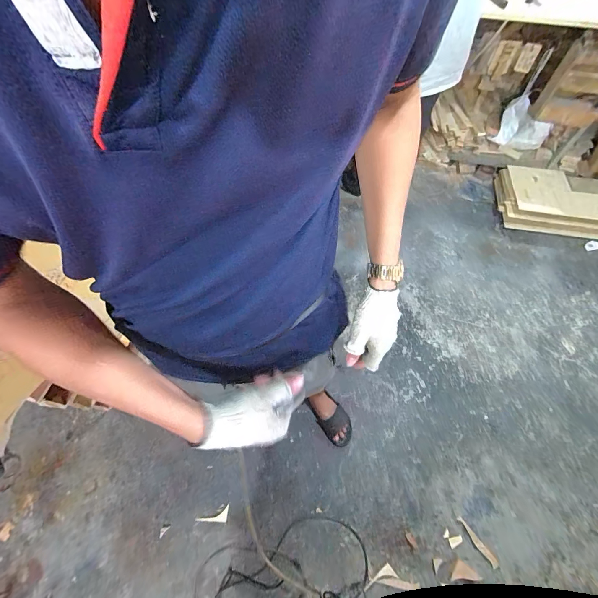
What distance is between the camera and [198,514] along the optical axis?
104.4cm

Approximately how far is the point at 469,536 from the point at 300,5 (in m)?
1.35

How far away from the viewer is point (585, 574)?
89.3 cm

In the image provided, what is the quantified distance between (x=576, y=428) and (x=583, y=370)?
238mm

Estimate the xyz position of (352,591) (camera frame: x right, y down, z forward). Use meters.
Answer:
(0.165, 0.907, 0.932)

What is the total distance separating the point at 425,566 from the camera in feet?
3.10

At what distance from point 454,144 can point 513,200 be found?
16.59 inches

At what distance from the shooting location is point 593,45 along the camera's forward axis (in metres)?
1.12

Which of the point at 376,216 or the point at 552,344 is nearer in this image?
the point at 376,216

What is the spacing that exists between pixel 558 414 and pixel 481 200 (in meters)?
1.11

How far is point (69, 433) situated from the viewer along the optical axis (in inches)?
45.78

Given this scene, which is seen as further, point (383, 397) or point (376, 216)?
point (383, 397)

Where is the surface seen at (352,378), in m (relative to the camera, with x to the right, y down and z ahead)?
(0.224, 0.328, 1.246)

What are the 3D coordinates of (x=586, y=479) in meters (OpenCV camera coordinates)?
(0.959, 0.603, 1.003)

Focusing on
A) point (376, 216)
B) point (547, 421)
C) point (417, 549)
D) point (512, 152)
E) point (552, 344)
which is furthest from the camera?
point (512, 152)

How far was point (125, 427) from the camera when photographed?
1.15 m

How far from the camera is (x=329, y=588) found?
36.73 inches

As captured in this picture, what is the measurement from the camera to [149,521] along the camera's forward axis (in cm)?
103.6

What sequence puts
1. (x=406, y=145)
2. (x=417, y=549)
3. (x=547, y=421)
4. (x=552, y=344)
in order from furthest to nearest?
1. (x=552, y=344)
2. (x=547, y=421)
3. (x=417, y=549)
4. (x=406, y=145)

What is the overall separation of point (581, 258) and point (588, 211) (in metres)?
0.23

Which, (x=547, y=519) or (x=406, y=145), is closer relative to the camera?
(x=406, y=145)

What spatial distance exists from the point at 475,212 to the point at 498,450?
1169 millimetres

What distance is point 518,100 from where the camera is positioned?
4.929 ft
